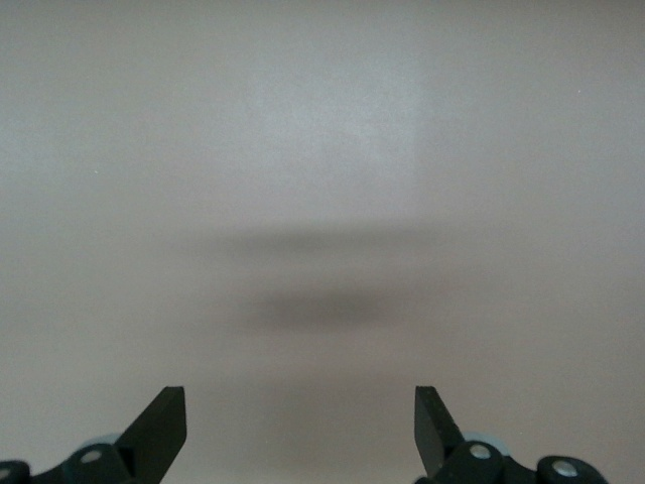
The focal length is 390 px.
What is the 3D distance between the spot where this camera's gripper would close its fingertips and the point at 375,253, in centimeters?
32.5

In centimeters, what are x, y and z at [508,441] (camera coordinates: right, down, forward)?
(24.4, 26.0, 51.7)

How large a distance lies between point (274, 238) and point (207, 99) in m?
0.179

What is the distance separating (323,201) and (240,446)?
349mm

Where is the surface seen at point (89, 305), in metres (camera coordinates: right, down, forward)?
(-0.302, 0.075, 0.495)

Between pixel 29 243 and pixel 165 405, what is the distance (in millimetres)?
474

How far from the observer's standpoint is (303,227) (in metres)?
0.473

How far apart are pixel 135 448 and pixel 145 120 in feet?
1.401

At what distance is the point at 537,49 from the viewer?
1.421 ft

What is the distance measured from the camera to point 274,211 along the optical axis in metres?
0.471

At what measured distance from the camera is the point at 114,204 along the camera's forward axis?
472 mm

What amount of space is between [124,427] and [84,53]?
1.545 ft

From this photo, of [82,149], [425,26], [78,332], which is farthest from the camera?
[78,332]

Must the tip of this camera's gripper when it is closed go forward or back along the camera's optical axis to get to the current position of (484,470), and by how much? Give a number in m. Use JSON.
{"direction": "back", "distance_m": 0.068}

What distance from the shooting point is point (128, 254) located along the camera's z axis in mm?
483

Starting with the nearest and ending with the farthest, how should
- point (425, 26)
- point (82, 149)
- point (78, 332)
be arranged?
point (425, 26), point (82, 149), point (78, 332)

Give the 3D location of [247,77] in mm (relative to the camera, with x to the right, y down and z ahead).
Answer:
(-89, -193, 444)

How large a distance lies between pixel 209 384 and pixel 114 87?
38.2 cm

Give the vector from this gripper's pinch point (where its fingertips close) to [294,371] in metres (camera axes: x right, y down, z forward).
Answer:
(-0.030, 0.100, 0.342)

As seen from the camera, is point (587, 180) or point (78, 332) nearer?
point (587, 180)

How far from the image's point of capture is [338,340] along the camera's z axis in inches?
19.59

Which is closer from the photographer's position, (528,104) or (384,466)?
(528,104)

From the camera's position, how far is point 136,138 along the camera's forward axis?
45.8cm

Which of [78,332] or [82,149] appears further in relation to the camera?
[78,332]

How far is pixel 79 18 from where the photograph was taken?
0.436m

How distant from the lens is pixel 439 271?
0.479 metres

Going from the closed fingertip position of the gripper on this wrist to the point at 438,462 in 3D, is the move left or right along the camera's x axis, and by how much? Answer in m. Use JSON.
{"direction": "right", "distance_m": 0.045}
